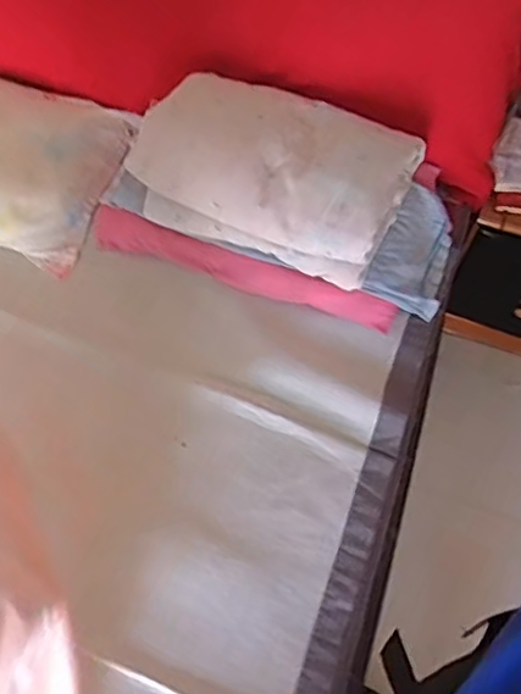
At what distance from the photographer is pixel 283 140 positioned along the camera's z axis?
1.23 m

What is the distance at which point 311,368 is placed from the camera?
1233 mm

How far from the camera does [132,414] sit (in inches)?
46.74

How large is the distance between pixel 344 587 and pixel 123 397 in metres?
0.47

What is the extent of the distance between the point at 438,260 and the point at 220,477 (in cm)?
58.2

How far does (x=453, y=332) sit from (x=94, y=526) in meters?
1.01

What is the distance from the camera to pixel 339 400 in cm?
120.7

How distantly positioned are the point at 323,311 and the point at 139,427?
0.40 metres

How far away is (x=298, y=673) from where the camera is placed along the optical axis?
3.372 feet

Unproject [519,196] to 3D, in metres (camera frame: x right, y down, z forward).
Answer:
(0.501, -0.300, 1.363)

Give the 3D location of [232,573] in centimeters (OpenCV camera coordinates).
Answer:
(-4.8, 34.9, 109.3)

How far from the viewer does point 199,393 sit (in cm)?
122.1

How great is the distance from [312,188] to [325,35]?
439mm

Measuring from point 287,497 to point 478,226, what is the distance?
67.3 centimetres

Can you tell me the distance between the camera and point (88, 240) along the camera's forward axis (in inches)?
54.13

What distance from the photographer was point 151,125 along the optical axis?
1.20m

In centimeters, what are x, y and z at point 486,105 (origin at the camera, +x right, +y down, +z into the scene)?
(48.8, -53.3, 149.8)

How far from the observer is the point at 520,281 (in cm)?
150.7
